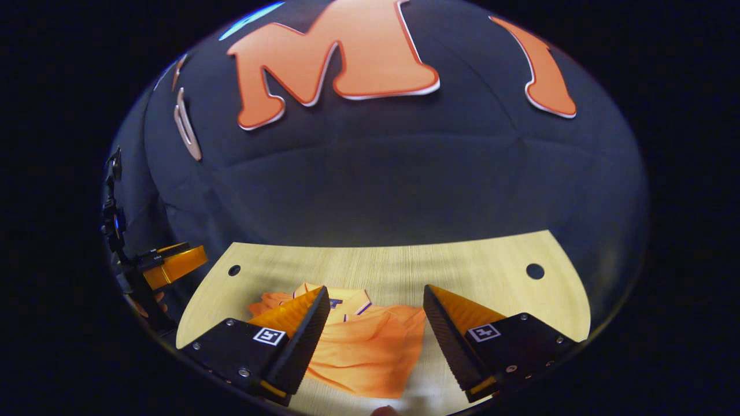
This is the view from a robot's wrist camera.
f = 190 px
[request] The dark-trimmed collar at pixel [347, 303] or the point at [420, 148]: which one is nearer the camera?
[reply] The point at [420, 148], it seems.
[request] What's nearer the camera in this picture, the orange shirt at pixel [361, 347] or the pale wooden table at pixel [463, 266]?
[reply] It looks like the orange shirt is nearer.
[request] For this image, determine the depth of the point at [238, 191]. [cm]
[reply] Somewhere near 39 cm.
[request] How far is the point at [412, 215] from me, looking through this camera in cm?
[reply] Roughly 37 cm.
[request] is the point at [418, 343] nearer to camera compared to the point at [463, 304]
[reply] no
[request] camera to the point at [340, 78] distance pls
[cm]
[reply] 20 cm, roughly.
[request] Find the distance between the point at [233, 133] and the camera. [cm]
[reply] 27 cm, roughly.
